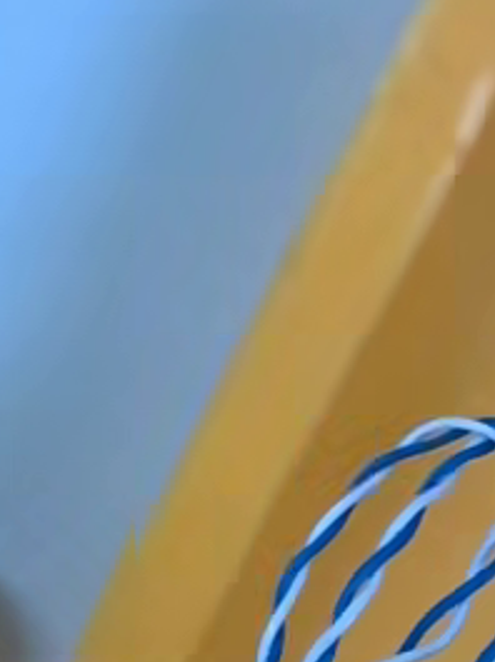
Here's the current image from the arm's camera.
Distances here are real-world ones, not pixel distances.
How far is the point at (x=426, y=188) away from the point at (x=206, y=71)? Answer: 7.4cm.
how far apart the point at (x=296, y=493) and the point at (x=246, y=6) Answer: 10.7cm.
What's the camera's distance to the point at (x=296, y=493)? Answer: 23.2cm.
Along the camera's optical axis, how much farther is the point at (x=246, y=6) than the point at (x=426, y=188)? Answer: 5.4cm.
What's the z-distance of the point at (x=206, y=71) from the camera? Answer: 22.2cm.
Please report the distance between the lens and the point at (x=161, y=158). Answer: 22.4cm.
